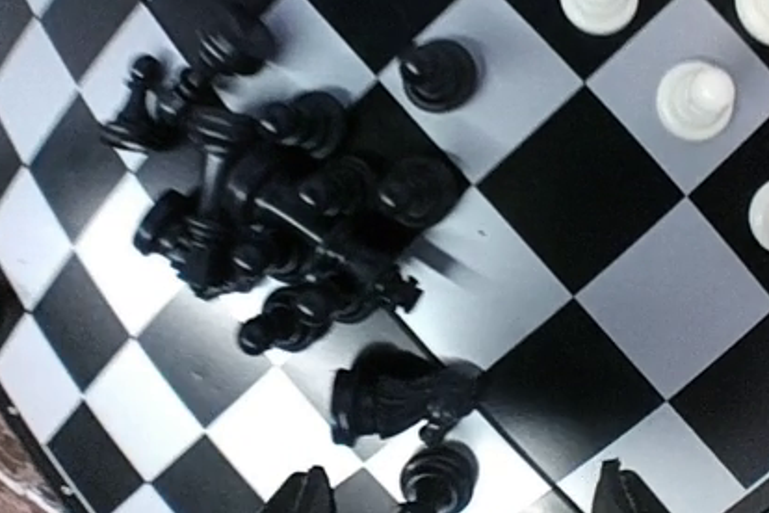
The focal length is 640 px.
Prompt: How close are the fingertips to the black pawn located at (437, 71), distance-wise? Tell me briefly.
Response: The separation between the fingertips and the black pawn located at (437, 71) measures 81 mm.

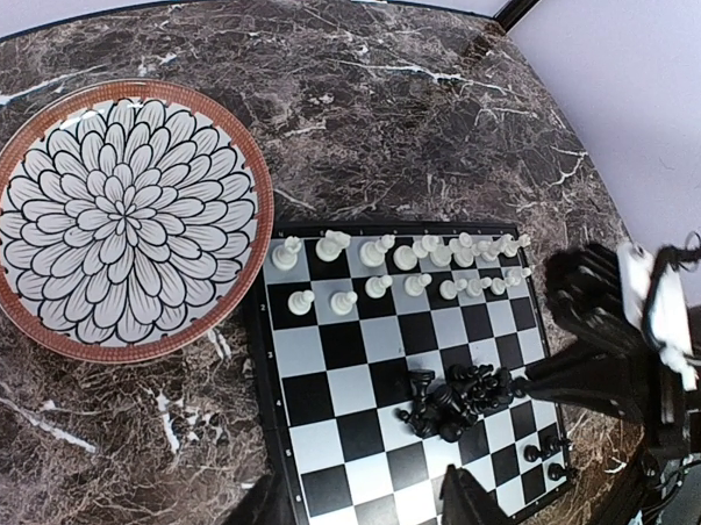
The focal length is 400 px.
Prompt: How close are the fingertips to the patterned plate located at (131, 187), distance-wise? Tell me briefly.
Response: The separation between the fingertips and the patterned plate located at (131, 187) measures 256 mm.

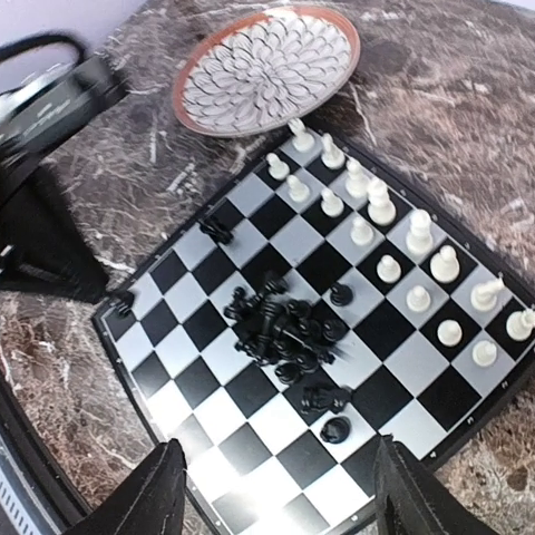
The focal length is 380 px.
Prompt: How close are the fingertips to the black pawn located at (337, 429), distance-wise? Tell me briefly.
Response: The separation between the fingertips and the black pawn located at (337, 429) measures 149 mm.

